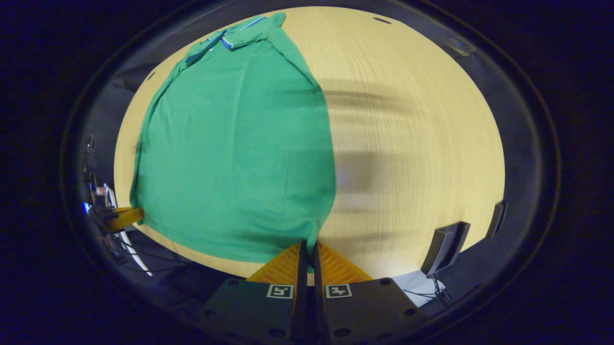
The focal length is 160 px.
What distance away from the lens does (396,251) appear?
13.1 cm

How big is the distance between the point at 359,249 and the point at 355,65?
0.766 ft

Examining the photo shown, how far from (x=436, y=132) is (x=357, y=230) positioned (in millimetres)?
150

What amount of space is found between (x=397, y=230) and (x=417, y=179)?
0.06 m

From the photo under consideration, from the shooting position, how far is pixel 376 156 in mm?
131

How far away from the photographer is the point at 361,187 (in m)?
0.13

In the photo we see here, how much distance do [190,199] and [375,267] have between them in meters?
0.23

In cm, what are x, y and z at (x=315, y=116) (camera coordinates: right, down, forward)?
(0.7, -6.4, 13.4)

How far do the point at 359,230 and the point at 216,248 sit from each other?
0.17 meters

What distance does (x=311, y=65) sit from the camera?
135mm

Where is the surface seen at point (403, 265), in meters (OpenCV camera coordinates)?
(0.116, 0.122, 0.130)

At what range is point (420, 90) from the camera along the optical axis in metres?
0.12

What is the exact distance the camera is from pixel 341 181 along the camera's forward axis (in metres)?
0.14

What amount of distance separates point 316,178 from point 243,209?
0.08 meters

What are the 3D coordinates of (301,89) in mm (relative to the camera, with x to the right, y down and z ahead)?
(-7, -99, 132)

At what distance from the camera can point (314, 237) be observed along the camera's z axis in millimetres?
135

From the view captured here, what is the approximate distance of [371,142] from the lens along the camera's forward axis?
0.428ft

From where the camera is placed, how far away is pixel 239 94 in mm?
134
